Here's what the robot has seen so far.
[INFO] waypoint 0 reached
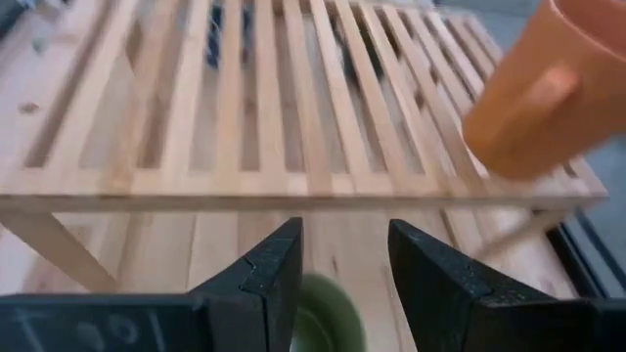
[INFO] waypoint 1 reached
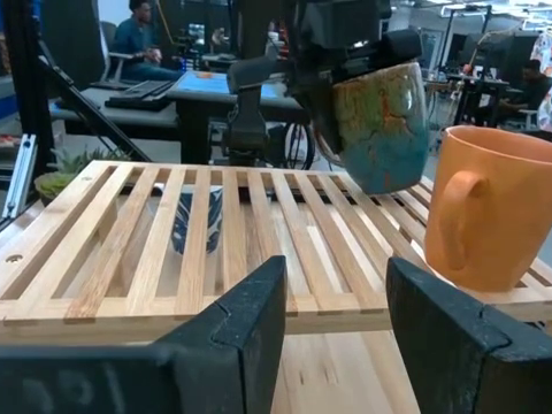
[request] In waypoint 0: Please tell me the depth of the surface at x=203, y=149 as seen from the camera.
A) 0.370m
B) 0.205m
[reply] B)
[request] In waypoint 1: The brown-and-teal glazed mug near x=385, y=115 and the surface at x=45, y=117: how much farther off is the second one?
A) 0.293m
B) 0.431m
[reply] B)
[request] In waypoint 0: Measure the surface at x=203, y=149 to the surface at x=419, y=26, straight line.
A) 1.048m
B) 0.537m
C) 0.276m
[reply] C)
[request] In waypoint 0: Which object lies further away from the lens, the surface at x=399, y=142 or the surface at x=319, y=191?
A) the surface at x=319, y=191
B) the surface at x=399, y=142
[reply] B)
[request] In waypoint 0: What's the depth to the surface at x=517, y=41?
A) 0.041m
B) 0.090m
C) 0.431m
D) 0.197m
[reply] D)
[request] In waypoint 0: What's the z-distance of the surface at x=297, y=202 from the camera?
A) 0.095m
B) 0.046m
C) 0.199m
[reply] C)
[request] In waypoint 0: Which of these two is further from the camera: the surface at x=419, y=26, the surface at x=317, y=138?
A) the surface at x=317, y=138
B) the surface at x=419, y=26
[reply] B)
